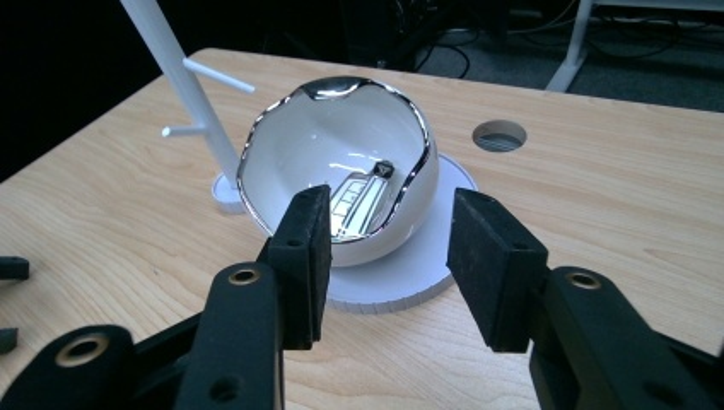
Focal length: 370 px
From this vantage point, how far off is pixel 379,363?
I'd say 23.7 cm.

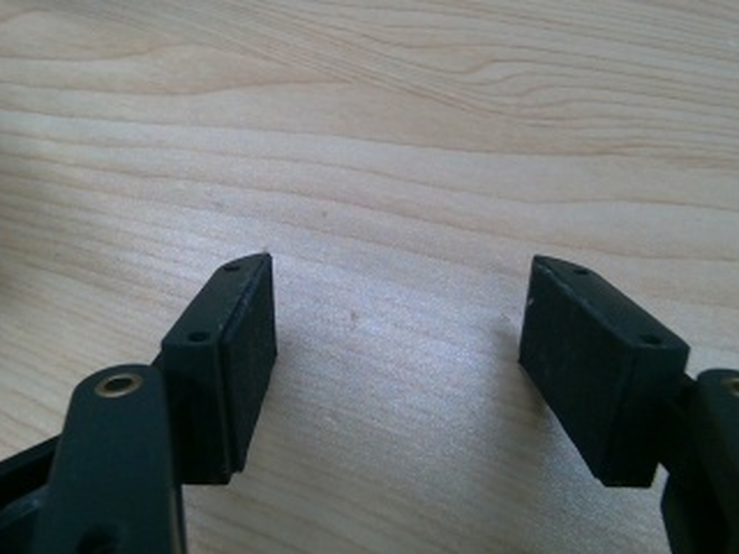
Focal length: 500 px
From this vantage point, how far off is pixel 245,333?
I'd say 7.6 cm.

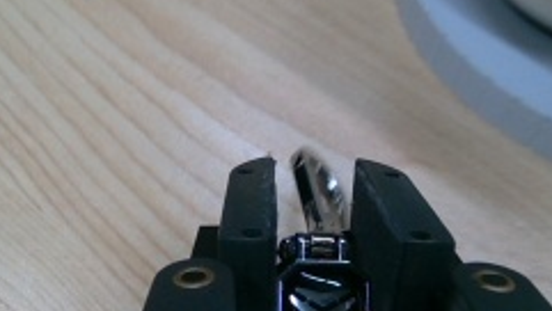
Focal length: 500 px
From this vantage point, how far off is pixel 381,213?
I'd say 8.4 cm.

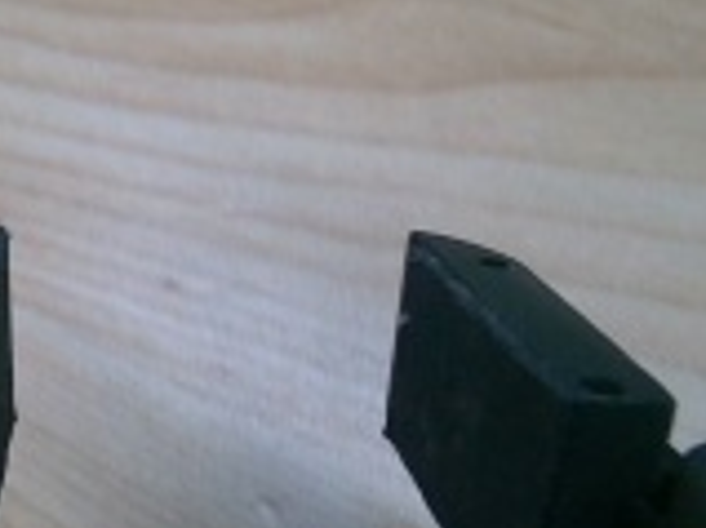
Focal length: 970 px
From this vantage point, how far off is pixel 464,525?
I'd say 9.1 cm.

